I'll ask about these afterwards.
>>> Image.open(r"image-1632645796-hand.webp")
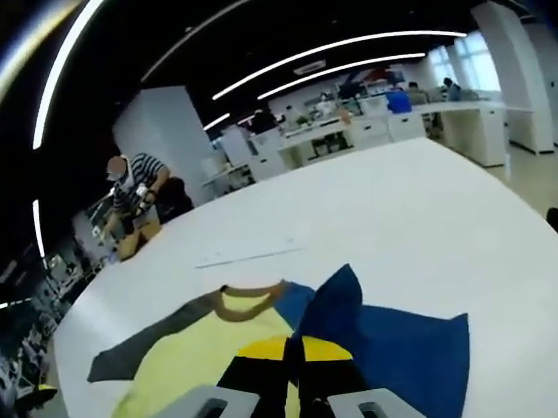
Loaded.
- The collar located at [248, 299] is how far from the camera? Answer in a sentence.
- From the lens, the collar located at [248, 299] is about 293 millimeters away.
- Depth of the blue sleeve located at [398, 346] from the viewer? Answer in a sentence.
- Seen from the camera, the blue sleeve located at [398, 346] lies at a depth of 141 millimeters.
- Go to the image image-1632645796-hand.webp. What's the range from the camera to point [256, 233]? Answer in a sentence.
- In camera coordinates, point [256, 233] has a depth of 501 millimeters.
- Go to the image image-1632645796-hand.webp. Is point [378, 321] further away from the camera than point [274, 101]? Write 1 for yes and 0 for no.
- 0
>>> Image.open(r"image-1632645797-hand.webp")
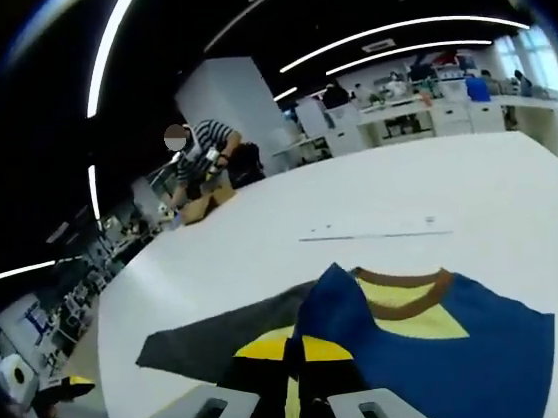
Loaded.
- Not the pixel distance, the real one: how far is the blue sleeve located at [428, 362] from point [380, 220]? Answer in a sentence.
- The real-world distance between the blue sleeve located at [428, 362] and point [380, 220] is approximately 270 millimeters.
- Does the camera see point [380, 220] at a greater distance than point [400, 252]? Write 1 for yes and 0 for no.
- 1
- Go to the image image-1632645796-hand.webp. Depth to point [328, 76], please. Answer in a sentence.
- The camera's distance to point [328, 76] comes out to 4599 millimeters.
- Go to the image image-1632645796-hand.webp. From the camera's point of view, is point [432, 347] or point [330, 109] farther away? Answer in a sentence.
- Of the pair point [330, 109] and point [432, 347], the one farther out is point [330, 109].
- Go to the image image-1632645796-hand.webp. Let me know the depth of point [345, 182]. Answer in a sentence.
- The estimated depth of point [345, 182] from the camera is 554 millimeters.
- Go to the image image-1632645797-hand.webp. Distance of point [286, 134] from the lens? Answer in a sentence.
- The scene depth at point [286, 134] is 2562 millimeters.
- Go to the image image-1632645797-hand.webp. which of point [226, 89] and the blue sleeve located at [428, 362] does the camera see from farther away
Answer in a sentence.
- Comparing point [226, 89] with the blue sleeve located at [428, 362], the object at greater depth is point [226, 89].
